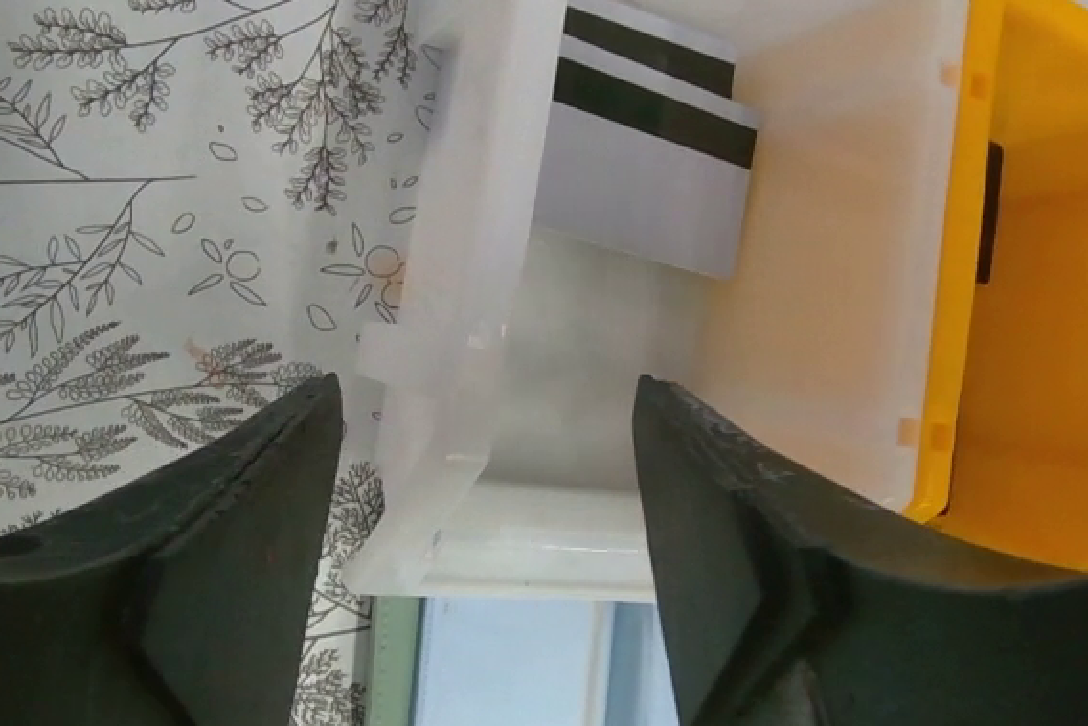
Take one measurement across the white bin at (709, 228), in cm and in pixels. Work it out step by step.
Real size ≈ 13.0 cm
Endpoints: (421, 197), (937, 253)
Apparent size = √((937 - 421)² + (253 - 197)²) = 519 px
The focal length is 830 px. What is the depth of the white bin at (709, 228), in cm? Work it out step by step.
Depth = focal length · real size / apparent size = 830 · 13.0 / 519 = 20.8 cm
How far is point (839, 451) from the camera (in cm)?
20.7
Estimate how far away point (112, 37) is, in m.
0.198
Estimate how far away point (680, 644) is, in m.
0.113
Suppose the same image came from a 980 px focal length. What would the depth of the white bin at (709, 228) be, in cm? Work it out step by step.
Depth = focal length · real size / apparent size = 980 · 13.0 / 519 = 24.5 cm
